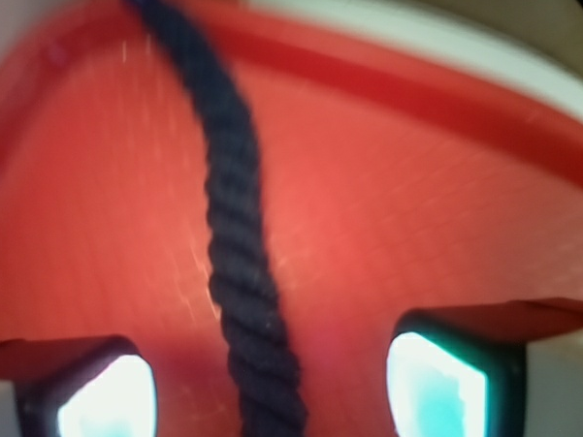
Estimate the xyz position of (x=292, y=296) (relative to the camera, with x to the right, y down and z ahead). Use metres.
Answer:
(0.000, 0.026, 0.106)

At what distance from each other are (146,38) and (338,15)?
81 millimetres

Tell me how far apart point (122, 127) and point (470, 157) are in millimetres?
134

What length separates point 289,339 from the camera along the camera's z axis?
0.103 metres

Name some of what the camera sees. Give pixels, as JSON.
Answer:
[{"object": "rope", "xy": [236, 233]}]

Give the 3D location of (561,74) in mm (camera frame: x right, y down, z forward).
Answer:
(120, -64, 134)

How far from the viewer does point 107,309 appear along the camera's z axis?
0.342 ft

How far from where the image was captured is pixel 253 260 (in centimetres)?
10.9

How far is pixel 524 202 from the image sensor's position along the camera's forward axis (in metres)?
0.117

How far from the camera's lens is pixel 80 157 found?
0.385 ft

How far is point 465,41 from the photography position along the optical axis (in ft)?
0.443

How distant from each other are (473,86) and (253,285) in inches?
4.07

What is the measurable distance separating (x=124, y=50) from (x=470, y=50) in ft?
0.480

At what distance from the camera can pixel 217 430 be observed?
3.78 inches

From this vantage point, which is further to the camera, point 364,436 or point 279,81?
point 279,81

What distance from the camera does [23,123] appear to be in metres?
0.118
